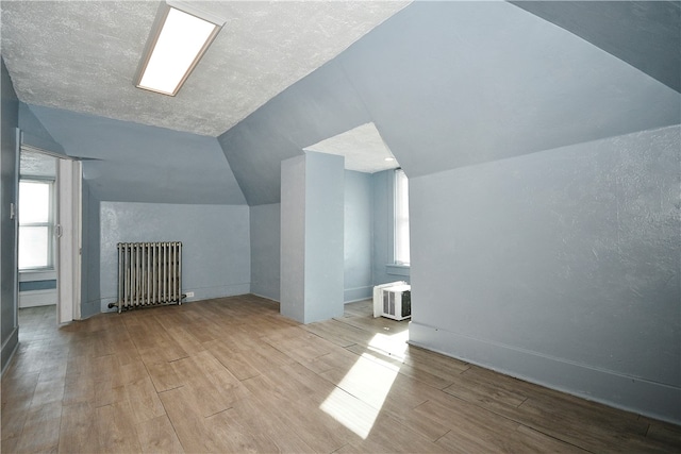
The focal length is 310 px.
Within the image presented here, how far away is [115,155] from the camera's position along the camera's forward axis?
4359 mm

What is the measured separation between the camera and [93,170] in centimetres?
443

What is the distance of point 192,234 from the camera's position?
5.56 metres

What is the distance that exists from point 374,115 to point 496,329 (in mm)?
2166

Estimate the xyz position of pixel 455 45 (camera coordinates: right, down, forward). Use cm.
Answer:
(76, -120, 202)

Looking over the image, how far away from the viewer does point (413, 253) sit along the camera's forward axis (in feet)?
10.7

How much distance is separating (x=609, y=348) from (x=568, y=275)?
51 centimetres

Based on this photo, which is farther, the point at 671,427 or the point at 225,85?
the point at 225,85

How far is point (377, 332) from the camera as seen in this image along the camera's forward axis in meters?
3.67

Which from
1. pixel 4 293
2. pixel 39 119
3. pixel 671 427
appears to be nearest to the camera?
pixel 671 427

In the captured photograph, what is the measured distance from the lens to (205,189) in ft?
17.8

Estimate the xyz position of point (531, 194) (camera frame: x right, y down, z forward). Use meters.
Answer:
(1.49, -0.26, 2.41)

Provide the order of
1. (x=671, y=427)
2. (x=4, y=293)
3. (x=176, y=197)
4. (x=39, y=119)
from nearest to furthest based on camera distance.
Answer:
(x=671, y=427) → (x=4, y=293) → (x=39, y=119) → (x=176, y=197)

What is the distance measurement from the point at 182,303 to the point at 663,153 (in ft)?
19.8

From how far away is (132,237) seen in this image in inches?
198

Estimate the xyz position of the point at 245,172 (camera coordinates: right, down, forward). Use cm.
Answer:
(-161, -92, 520)

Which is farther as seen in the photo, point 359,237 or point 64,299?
point 359,237

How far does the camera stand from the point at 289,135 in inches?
152

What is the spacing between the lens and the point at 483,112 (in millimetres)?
2311

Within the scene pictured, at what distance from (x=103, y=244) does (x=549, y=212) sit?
5.83 meters

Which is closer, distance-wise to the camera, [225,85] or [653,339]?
[653,339]

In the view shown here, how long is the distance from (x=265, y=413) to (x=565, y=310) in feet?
7.26

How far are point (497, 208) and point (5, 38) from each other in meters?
4.12
